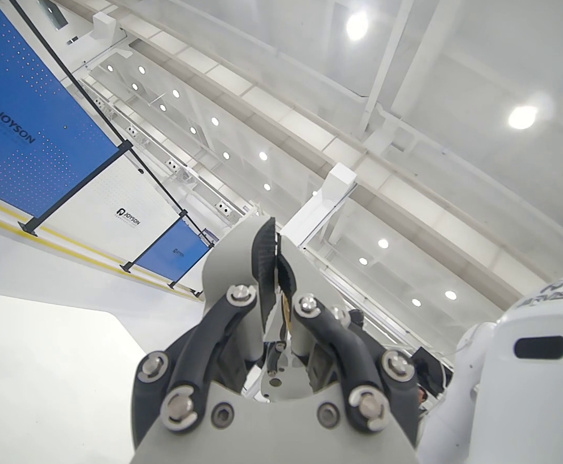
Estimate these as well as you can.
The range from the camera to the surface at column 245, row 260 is 10.3 centimetres.
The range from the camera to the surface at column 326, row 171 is 556.1 centimetres.
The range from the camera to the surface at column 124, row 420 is 40.6 centimetres.
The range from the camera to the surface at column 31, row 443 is 24.8 centimetres.
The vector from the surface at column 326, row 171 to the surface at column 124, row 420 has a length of 556.4 centimetres.
